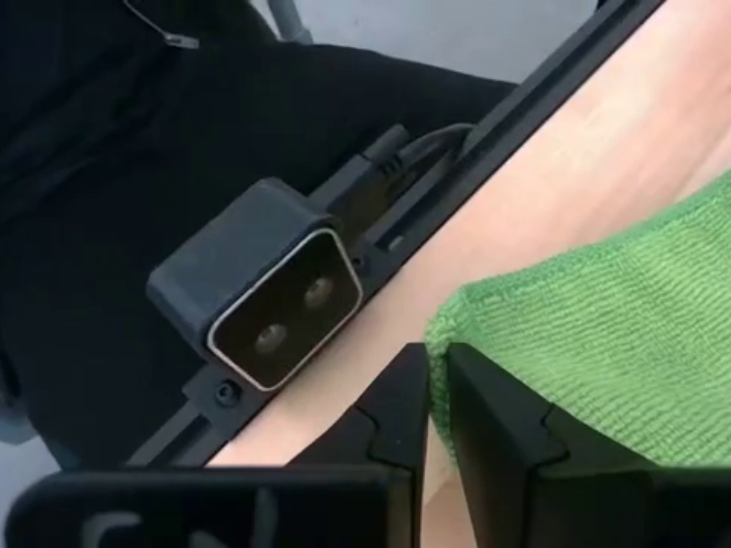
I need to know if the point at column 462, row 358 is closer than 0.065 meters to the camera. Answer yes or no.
No.
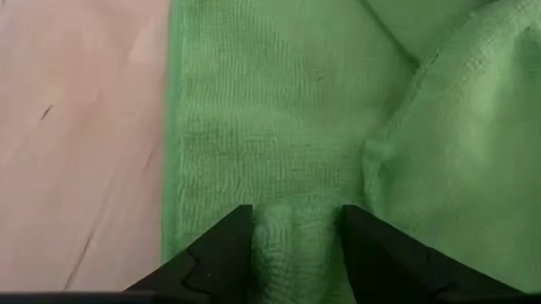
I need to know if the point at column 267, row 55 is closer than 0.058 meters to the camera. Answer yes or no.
No.
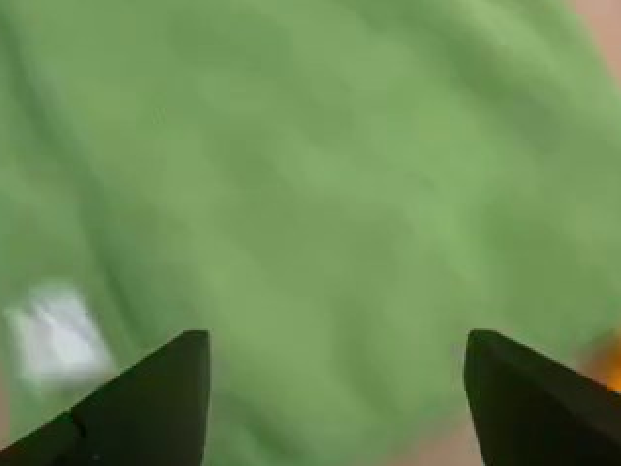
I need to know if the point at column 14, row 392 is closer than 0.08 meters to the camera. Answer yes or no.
No.
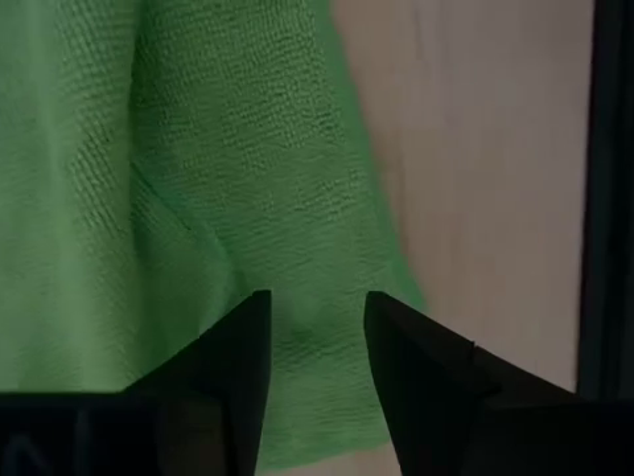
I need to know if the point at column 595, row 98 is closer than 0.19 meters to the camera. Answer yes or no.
Yes.
